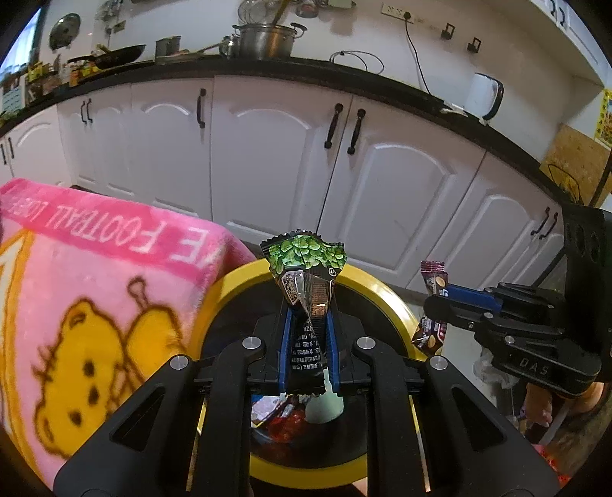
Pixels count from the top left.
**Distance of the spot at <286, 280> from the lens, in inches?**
4

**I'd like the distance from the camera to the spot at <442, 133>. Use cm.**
48

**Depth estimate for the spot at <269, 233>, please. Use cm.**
84

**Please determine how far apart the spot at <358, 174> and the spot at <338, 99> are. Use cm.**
21

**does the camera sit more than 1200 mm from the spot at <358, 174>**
No

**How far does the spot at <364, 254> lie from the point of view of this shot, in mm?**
799

